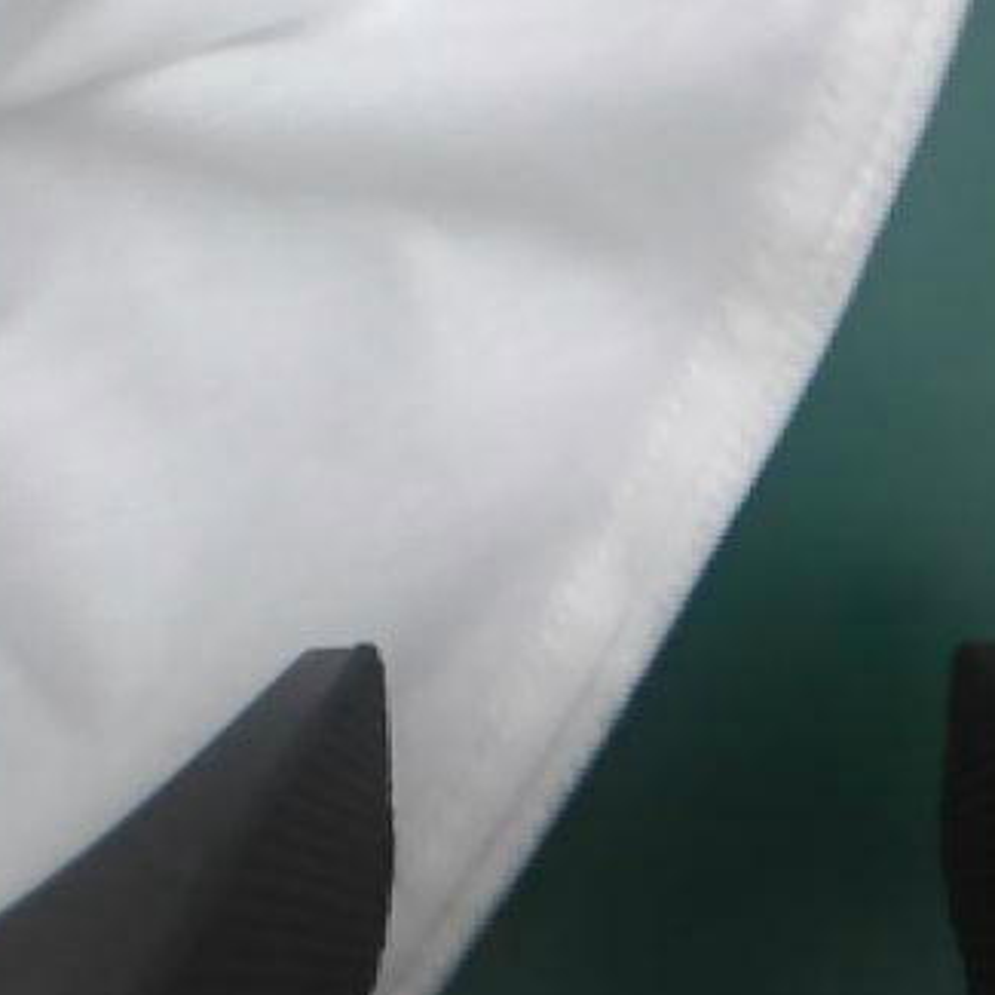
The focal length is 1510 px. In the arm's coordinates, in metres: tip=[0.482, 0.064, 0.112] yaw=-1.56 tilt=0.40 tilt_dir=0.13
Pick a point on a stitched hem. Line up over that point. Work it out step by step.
Stitched hem: at (736, 371)
Going straight down, the gripper lands at: (664, 698)
Error right in the picture ≈ 0.006 m
Error up in the picture ≈ 0.032 m
Picture right, in the arm's axes = (cos(yaw), sin(yaw)) = (cos(-1.56), sin(-1.56)) = (0.011, -1.000)
Picture up, in the arm's axes = (-sin(yaw), cos(yaw)) = (1.000, 0.011)
Move = error right × picture right + error up × picture up = 0.006 × (0.011, -1.000) + 0.032 × (1.000, 0.011) = (0.032, -0.006) m
New position = tip + move = (0.482, 0.064) + (0.032, -0.006) = (0.514, 0.058) m
Distance to move = √(0.032² + (-0.006)²) = 0.033 m
Lined up before moving (within 0.02 m)? 0.033 ≥ 0.02, so no
